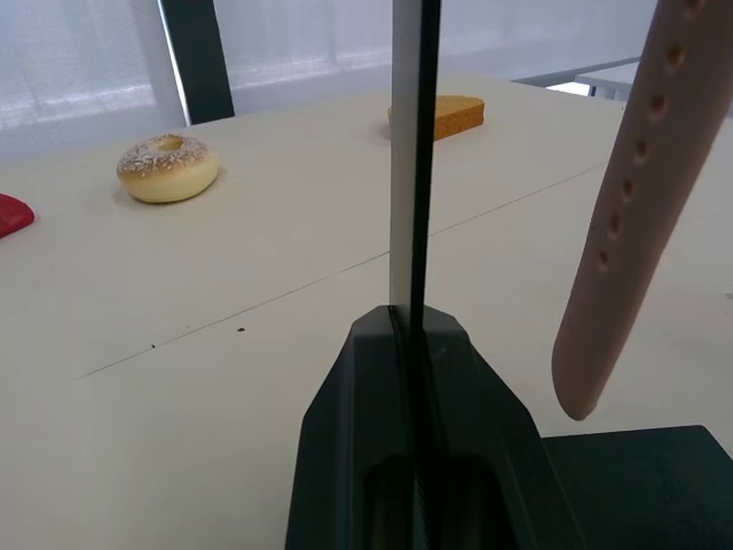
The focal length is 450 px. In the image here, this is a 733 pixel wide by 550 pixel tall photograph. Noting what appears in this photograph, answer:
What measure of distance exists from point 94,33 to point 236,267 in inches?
21.54

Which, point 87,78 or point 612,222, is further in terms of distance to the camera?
point 87,78

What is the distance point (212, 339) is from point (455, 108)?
37.8 cm

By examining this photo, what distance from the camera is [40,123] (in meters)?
0.619

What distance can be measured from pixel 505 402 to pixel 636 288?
30 mm

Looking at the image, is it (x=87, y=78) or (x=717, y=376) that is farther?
(x=87, y=78)

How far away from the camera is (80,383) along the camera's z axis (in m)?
0.203

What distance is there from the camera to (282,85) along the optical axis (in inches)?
30.58

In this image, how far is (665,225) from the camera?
0.220ft

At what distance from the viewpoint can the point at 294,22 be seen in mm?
743

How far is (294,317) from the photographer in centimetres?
23.4

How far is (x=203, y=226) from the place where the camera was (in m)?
0.334

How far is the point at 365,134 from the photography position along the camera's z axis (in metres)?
0.502

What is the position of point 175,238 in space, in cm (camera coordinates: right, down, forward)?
(-13.2, -2.6, 32.0)

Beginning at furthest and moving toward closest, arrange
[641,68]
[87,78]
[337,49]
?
[337,49]
[87,78]
[641,68]

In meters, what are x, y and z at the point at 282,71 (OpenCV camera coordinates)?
(-0.136, -0.347, 0.767)

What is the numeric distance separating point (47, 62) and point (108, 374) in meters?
0.593

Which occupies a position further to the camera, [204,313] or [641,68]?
[204,313]

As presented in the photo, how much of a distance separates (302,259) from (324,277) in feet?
0.088

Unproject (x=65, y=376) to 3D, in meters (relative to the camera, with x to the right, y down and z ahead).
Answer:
(-0.137, 0.047, 0.208)

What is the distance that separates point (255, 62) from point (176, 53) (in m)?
0.129

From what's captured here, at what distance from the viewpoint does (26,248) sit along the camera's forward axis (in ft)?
1.047

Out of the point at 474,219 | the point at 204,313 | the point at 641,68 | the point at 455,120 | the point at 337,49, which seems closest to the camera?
the point at 641,68
